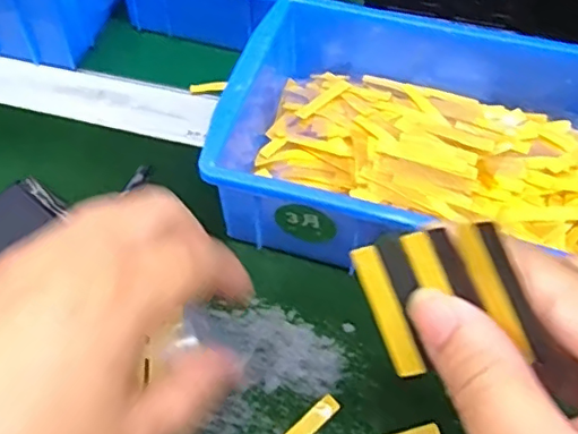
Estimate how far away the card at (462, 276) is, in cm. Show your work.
Opposite edges: (473, 223), (531, 365)
True size ≈ 4.2 cm
Apparent size = √((531 − 473)² + (365 − 223)²) = 153 px
Focal length ≈ 640 px
Distance = focal length × true size / apparent size = 640 × 4.2 / 153 = 17.6 cm
